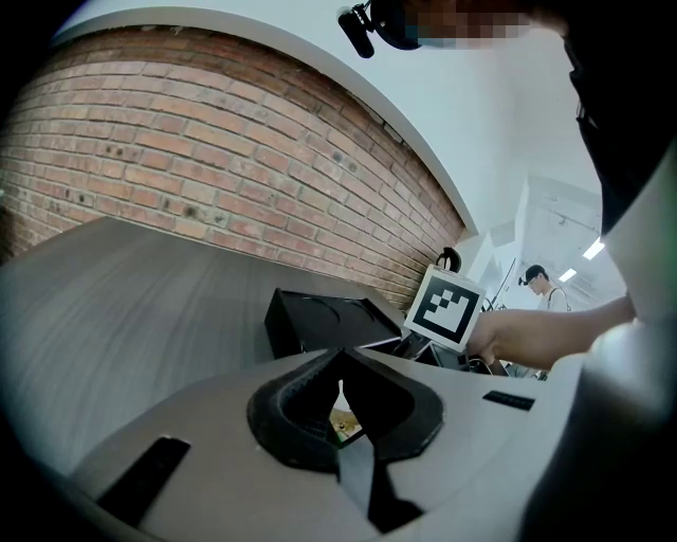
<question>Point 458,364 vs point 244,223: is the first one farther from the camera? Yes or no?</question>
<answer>no</answer>
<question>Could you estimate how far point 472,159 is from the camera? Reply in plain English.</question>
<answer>It's about 61.7 centimetres away.</answer>
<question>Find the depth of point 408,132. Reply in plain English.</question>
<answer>Estimated at 46.6 centimetres.</answer>
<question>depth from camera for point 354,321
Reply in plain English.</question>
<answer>29.7 centimetres, roughly.</answer>
